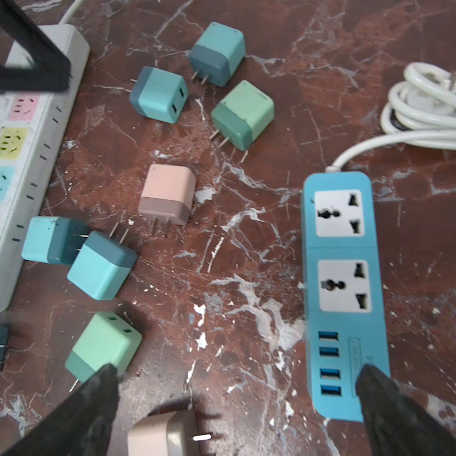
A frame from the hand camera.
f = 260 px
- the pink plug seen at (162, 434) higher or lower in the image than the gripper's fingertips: Lower.
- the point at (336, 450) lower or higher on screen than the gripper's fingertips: Lower.
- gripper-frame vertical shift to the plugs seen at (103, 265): Down 3.6 cm.
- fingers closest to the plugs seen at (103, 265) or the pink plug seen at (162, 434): The pink plug.
